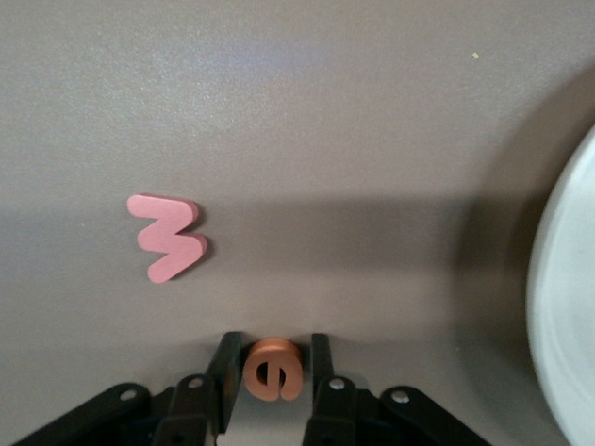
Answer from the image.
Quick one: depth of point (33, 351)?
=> About 159 millimeters
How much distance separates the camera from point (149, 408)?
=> About 111 millimeters
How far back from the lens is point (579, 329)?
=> About 145 millimeters
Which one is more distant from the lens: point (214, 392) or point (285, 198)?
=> Point (285, 198)
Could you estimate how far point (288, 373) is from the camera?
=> About 150 millimeters
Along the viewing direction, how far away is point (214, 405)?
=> About 116 millimeters
